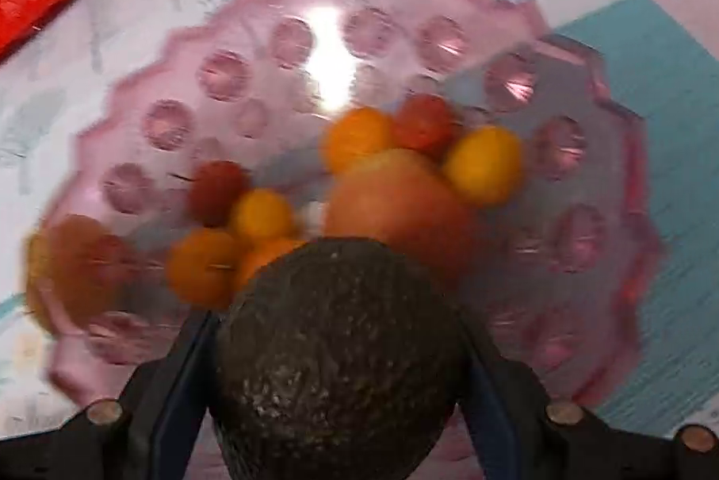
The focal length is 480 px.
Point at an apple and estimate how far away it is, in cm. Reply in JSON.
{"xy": [399, 200], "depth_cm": 18.4}
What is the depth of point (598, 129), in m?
0.176
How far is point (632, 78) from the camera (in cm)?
24.9
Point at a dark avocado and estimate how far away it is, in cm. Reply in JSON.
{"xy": [335, 382], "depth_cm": 8.6}
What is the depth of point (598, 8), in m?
0.281
